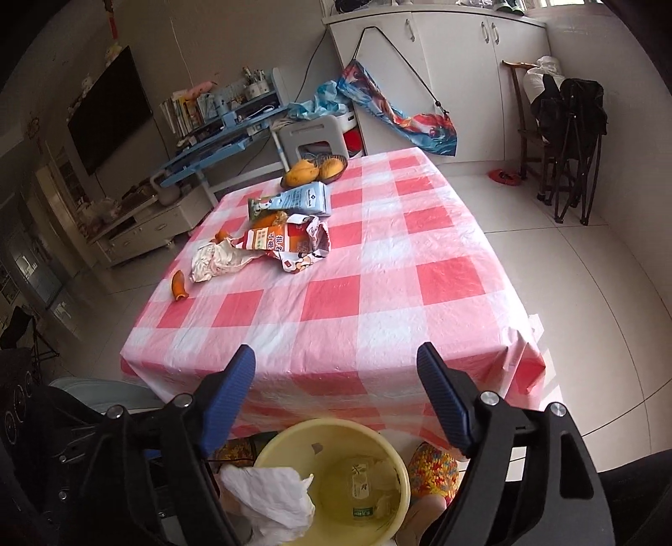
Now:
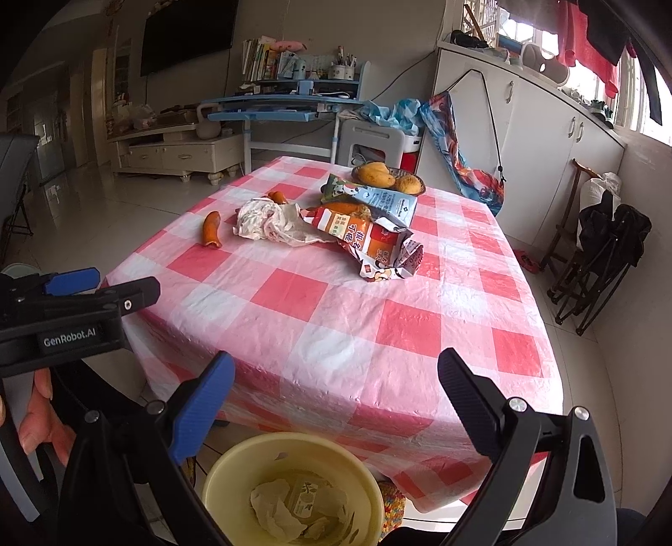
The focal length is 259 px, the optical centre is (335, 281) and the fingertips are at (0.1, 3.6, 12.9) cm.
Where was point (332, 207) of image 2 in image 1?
[256, 226]
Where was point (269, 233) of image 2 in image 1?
[215, 270]
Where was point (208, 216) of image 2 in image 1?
[173, 277]
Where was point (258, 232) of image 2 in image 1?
[208, 272]
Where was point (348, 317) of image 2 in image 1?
[278, 309]
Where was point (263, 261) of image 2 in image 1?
[218, 293]
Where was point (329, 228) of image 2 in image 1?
[255, 244]
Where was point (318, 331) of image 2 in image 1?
[257, 329]
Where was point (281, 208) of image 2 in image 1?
[220, 246]
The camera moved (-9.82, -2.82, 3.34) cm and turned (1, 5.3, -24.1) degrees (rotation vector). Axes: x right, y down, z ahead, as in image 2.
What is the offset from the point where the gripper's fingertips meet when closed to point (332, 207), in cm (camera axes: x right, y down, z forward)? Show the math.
In image 1: (256, 226)
Lens distortion: small
Corrected for the turn = (256, 226) rotated by (-1, -5.3, 24.1) degrees = (260, 196)
Disparity in x = 260 − 332 = -72 px
Pixels from centre = 260 − 335 = -75 px
Depth = (focal length × move right − pixels from centre × move ahead) / disparity = (259 × (-9.82) − (-75) × 3.34) / (-72) = (-2543.38 − (-250.5)) / (-72) = -2292.88 / (-72) = 31.8 cm
Right of the camera ≈ -0.4 cm
Down from the camera ≈ -9.4 cm
Offset = (right, down, depth) − fingertips = (-0.4, -9.4, 31.8) − (0.1, 3.6, 12.9) = (-0.5, -13.0, 18.9) cm
Between the fingers? no
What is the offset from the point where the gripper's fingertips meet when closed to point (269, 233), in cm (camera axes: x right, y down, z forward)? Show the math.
In image 1: (215, 270)
Lens distortion: too large to triangulate
Depth ≈ 27.9 cm
Right of the camera ≈ -7.4 cm
Down from the camera ≈ -5.4 cm
Offset = (right, down, depth) − fingertips = (-7.4, -5.4, 27.9) − (0.1, 3.6, 12.9) = (-7.5, -9.0, 15.0) cm
Between the fingers? no
